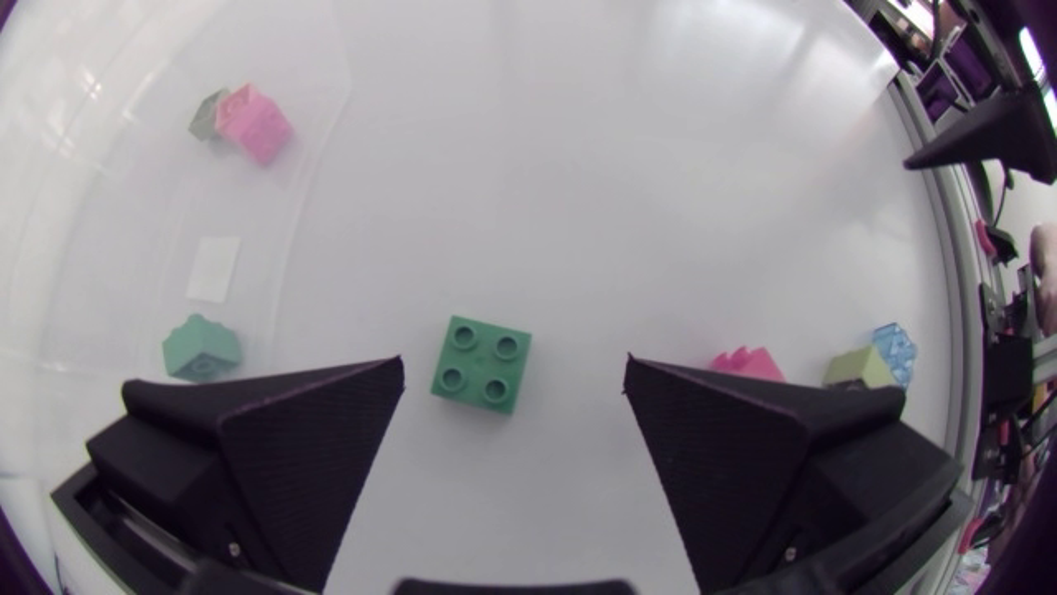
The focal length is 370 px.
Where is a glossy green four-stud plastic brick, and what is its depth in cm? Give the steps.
Position in the image: (488, 362)
Opposite edges: (439, 354), (523, 375)
Span in the image = sqrt((523 - 439)**2 + (375 - 354)**2) = 87 px
Actual span ~ 3.1 cm
Distance from the camera = focal length * actual span / span in the image = 370 * 3.1 / 87 = 13.2 cm
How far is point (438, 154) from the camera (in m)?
0.19
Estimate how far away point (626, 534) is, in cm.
12.4
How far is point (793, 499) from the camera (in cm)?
3.6
